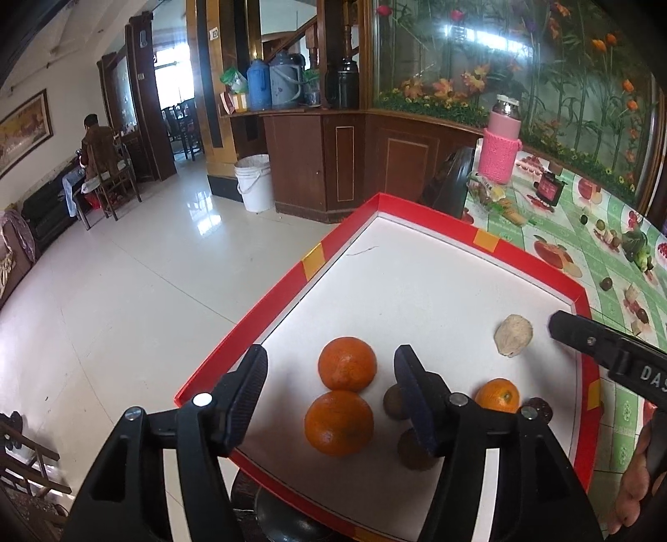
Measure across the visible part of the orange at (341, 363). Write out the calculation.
Real size: about 3.3 cm
Edge pixels: (317, 361), (377, 367)
Apparent size = sqrt((377 - 317)^2 + (367 - 361)^2) = 60 px
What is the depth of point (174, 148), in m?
3.159
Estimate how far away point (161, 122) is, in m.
2.255
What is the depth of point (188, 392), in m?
0.114
